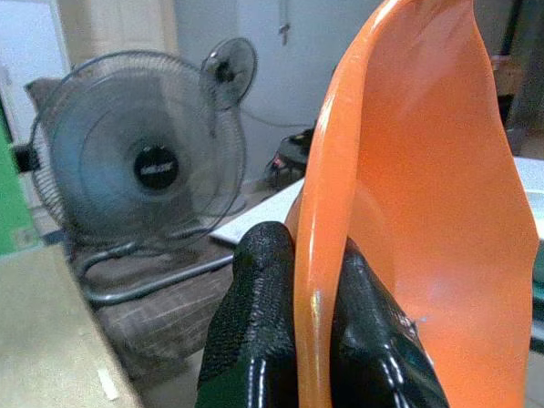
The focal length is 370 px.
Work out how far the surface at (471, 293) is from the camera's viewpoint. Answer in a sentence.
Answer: The depth of the surface at (471, 293) is 0.178m.
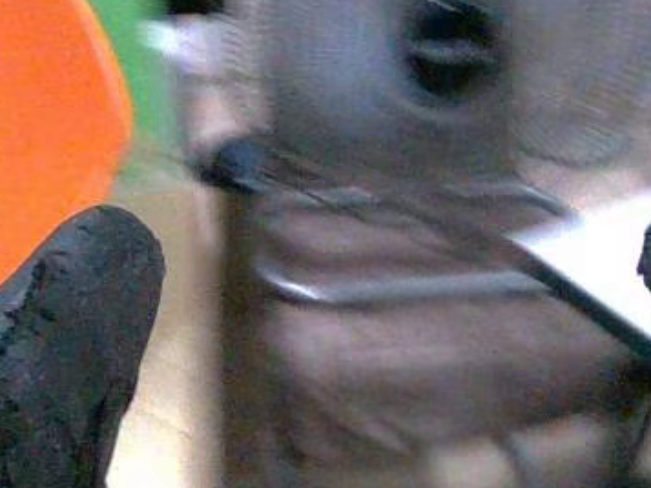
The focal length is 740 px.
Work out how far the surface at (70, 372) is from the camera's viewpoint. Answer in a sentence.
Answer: The depth of the surface at (70, 372) is 0.075m.
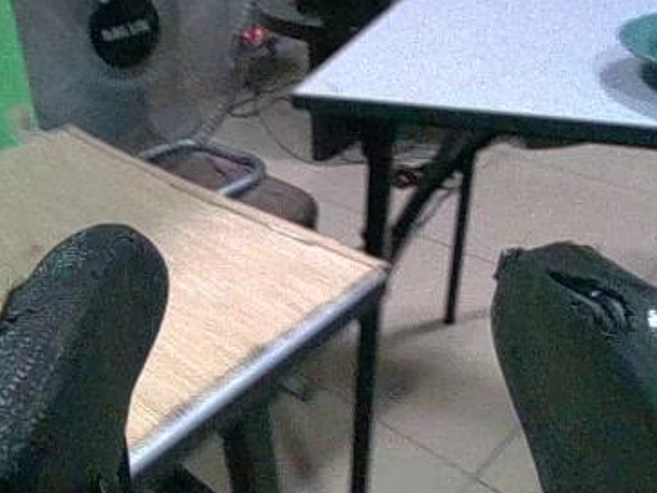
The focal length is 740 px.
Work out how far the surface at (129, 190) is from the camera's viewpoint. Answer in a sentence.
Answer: The depth of the surface at (129, 190) is 0.482m.
